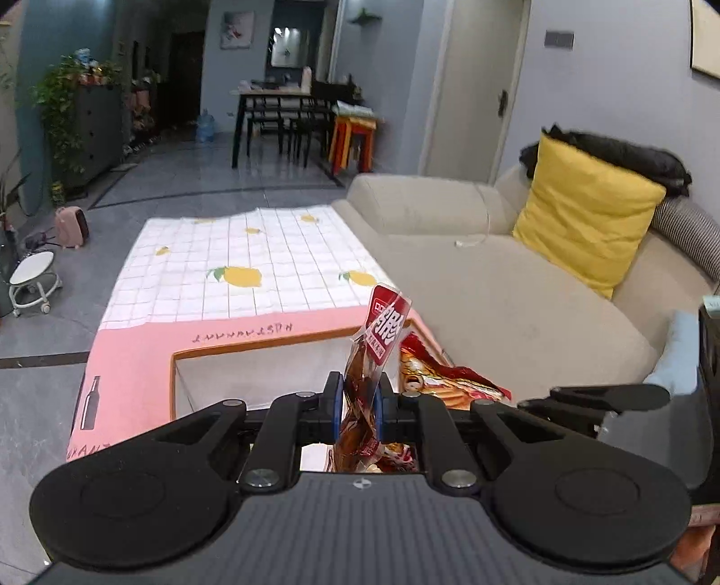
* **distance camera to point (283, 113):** 332 centimetres
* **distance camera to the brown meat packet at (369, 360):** 14 centimetres
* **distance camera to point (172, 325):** 50 centimetres
